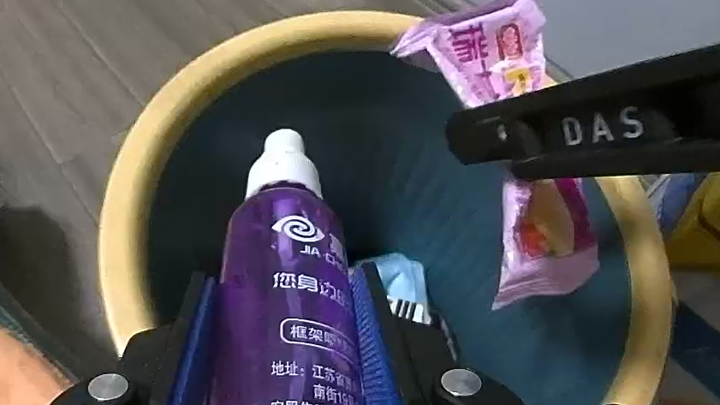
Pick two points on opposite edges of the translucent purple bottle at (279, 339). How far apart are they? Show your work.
Real span ≈ 2.9 cm
Edges: (217, 339), (359, 339)
Span in the image = 359 − 217 = 142 px
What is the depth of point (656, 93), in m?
0.069
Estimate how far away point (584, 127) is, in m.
0.086
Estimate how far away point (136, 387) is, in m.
0.077
